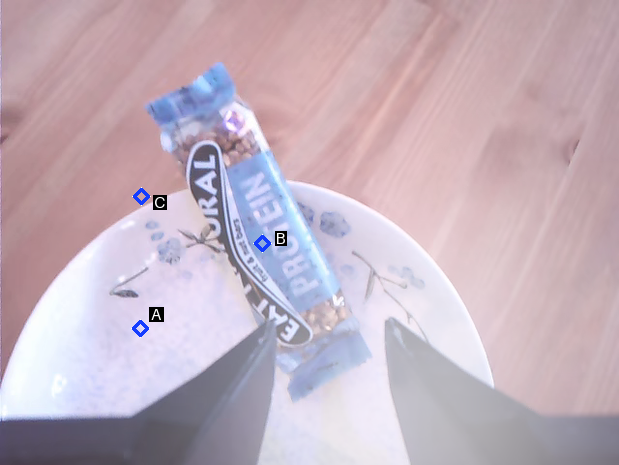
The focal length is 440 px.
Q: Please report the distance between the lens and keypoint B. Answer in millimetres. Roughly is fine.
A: 179
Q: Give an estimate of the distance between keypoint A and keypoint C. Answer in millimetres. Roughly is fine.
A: 74
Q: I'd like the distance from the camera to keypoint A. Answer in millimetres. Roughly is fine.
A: 202
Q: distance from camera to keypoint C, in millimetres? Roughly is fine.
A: 236
